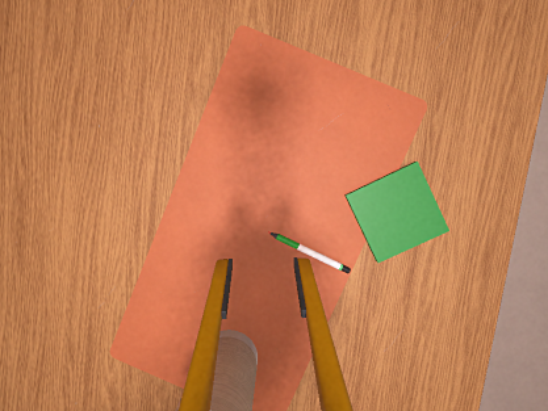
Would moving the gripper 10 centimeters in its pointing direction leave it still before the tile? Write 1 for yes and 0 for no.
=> 1
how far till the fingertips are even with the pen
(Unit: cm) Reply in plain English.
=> Moving straight along its axis, the tool tip reaches the level of the pen after 13.7 centimeters.
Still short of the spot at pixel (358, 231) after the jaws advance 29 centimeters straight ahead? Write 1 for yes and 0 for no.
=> 0
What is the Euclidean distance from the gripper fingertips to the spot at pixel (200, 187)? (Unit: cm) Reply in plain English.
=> Right now, the spot at pixel (200, 187) is 19.2 centimeters from the gripper tips.
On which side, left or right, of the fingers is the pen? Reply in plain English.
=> For alignment with the pen, the direction of travel is right.
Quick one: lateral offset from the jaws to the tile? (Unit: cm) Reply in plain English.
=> With respect to the gripper tips, the lateral displacement of the tile is 14.0 centimeters to the right.
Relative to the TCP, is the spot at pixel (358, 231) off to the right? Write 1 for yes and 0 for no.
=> 1
